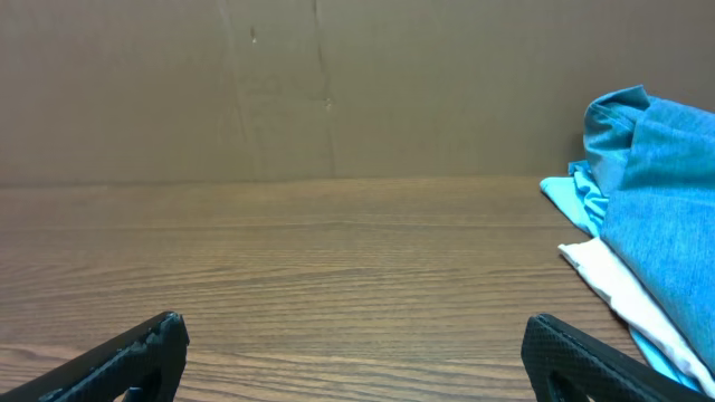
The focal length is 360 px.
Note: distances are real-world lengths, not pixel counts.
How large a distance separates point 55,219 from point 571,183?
79.8cm

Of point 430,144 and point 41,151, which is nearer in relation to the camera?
point 430,144

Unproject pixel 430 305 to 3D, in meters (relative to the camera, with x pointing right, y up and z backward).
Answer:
(0.074, -0.102, -0.350)

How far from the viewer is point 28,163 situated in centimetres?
69.5

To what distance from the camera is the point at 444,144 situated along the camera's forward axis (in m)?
0.59

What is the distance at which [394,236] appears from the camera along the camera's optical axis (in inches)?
18.20

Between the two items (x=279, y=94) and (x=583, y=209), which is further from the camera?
(x=279, y=94)

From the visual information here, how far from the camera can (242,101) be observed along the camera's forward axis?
59.3 cm

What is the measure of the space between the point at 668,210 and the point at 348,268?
0.33 meters

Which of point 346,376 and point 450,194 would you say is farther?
point 450,194

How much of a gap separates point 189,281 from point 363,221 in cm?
23.0

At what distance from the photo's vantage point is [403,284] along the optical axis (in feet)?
1.25

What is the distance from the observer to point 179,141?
0.64m

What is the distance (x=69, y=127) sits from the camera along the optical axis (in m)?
0.65

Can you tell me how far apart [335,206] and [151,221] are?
28.1 cm

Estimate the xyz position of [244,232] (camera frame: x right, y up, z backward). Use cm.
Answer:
(-15.2, -4.6, -49.9)

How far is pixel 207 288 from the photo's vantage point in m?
0.40

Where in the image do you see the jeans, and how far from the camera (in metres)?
(659, 191), 0.406 metres
